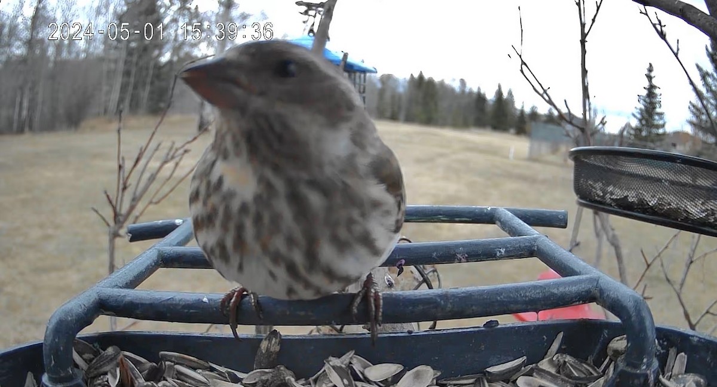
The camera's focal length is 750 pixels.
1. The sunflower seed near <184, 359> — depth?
Its depth is about 7.5 inches.
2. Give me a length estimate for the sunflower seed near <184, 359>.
I'd put the sunflower seed near <184, 359> at 0.5 inches.
